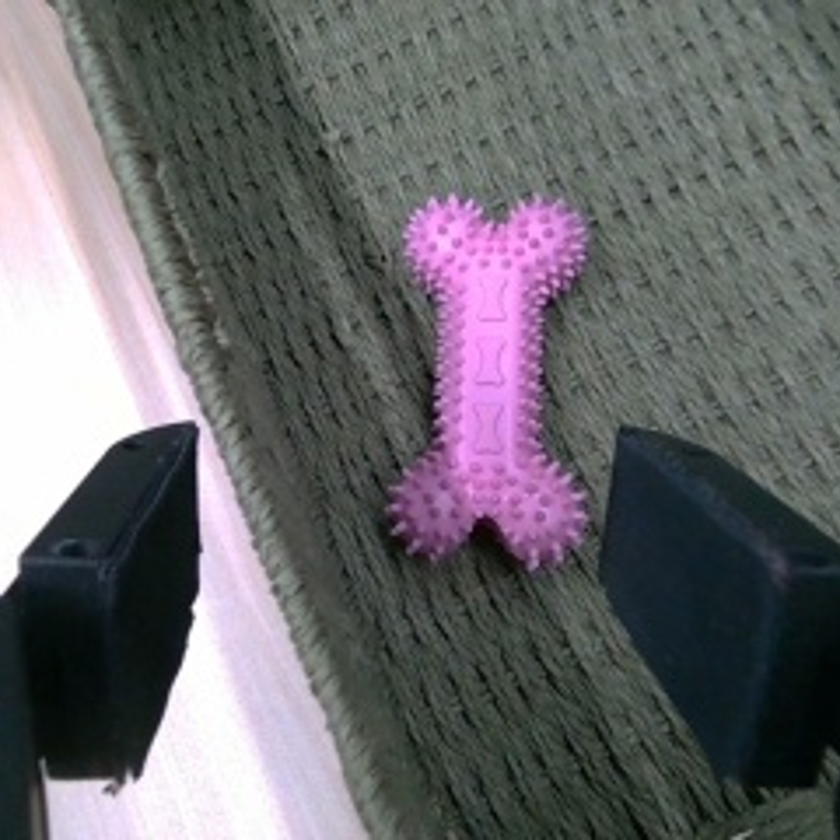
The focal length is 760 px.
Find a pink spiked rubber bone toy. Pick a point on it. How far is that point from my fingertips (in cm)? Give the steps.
Where the fingertips would meet: pixel (388, 464), depth ~ 11.2 cm
Pink spiked rubber bone toy: pixel (495, 271), depth ~ 23.6 cm
Forward = object depth - fingertip depth = 23.6 - 11.2 = 12.4 cm
Right of the fingertips ~ 4.3 cm
Down from the fingertips ~ -5.2 cm
Total distance = sqrt(forward**2 + right**2 + down**2) = sqrt(12.4**2 + 4.3**2 + (-5.2)**2) = 14.1 cm
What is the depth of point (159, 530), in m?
0.082
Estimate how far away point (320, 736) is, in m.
0.241
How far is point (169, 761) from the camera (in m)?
0.247
